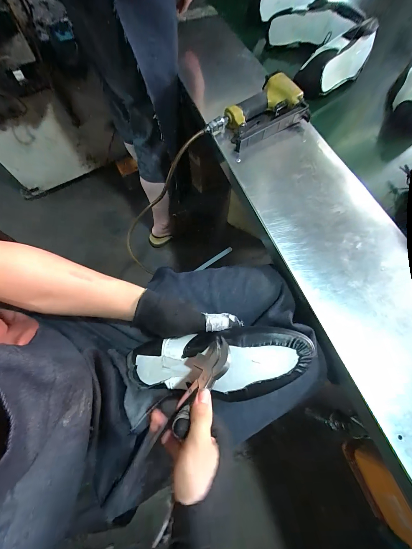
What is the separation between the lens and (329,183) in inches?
18.61

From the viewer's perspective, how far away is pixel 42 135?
1.07 meters

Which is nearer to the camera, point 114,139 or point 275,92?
point 275,92

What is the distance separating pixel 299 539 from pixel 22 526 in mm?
992

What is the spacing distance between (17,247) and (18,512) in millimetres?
285

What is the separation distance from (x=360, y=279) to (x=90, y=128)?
126.8cm

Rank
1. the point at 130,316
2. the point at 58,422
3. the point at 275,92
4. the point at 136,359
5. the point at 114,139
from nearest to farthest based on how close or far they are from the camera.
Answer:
the point at 58,422
the point at 130,316
the point at 136,359
the point at 275,92
the point at 114,139

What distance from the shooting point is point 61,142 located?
1.15m

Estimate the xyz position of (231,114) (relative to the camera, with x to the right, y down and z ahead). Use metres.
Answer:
(0.055, -0.351, 0.514)

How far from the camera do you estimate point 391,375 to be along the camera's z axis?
346mm

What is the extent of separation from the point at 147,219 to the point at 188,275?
2.626ft

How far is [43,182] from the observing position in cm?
123.6

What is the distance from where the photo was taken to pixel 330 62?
572mm

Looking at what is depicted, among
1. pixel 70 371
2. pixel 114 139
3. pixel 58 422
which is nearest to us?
pixel 58 422

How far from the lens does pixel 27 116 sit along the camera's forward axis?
957 mm

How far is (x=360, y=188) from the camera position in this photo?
1.561ft

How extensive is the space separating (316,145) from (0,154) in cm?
128.0

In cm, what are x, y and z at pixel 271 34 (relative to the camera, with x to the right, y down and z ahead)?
(19.4, -70.5, 69.1)

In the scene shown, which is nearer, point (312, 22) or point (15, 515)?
point (15, 515)

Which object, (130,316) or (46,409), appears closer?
(46,409)

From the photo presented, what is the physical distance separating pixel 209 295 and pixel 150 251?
0.95 m

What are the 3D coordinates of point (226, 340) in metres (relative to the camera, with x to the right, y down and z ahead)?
(0.028, 0.090, 0.317)

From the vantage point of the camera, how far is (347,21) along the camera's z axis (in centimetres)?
65.2
